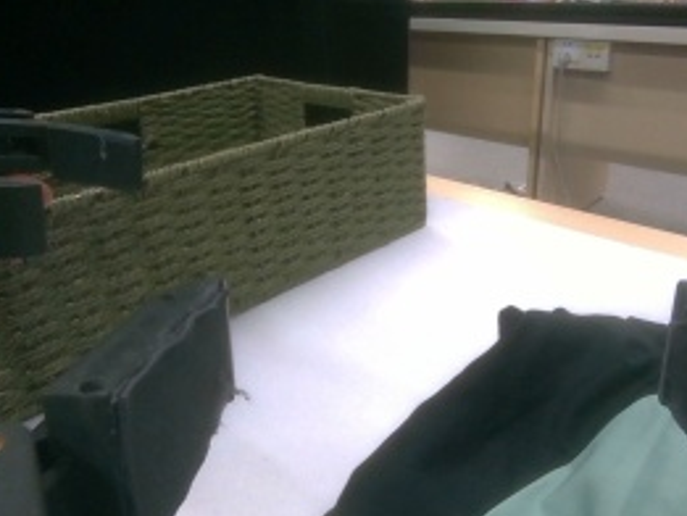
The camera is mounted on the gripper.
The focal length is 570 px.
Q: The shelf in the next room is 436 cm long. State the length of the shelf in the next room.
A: 436 cm
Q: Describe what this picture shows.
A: A green-brown woven basket stands on a white-covered table, with dark gripper parts and black and pale green material in the foreground.
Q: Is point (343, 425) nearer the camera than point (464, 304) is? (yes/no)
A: Yes.
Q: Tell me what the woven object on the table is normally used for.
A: It is normally used for holding and storing things.
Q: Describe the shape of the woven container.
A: Rectangular with an open top
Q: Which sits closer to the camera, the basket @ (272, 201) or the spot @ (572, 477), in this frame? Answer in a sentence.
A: Of the basket @ (272, 201) and the spot @ (572, 477), the one in front from the camera's view is the spot @ (572, 477).
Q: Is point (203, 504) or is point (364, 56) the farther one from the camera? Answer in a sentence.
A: From the camera's viewpoint, the farther of point (203, 504) and point (364, 56) is point (364, 56).
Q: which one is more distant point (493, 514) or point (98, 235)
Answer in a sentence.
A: Ranking point (493, 514) and point (98, 235) by depth, the farther comes out as point (98, 235).
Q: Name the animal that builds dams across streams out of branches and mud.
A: The beaver
